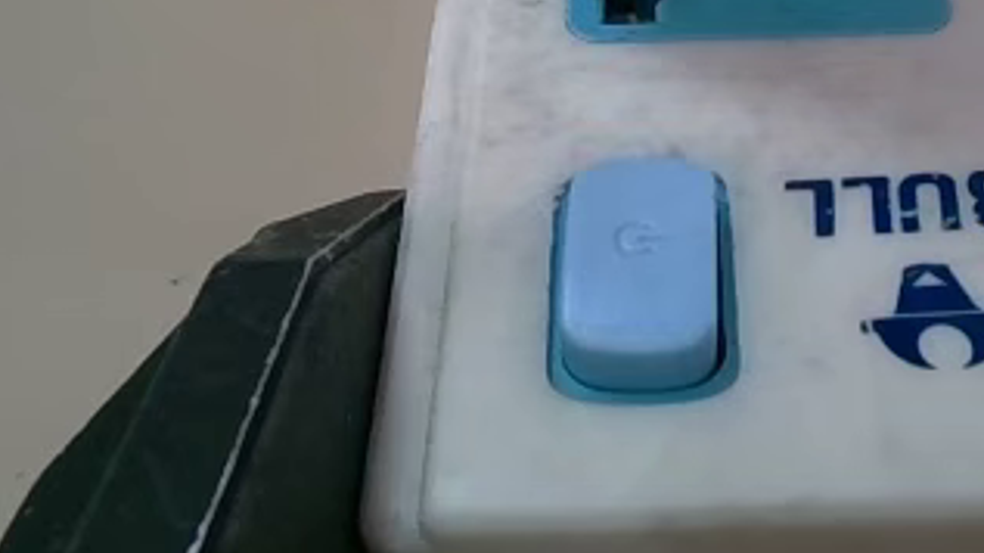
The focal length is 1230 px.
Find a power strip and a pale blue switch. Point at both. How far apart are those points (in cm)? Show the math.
Power strip: pixel (957, 448), depth ≈ 7.5 cm
Pale blue switch: pixel (640, 215), depth ≈ 8.4 cm
Offset in the image plane ≈ 2.4 cm
Depth offset = 8.4 − 7.5 = 0.9 cm
Distance = √(offset in the image plane² + depth offset²) = √(2.4² + 0.9²) = 2.6 cm
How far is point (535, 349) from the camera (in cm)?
8.0
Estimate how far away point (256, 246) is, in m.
0.080
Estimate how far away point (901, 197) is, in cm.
8.8
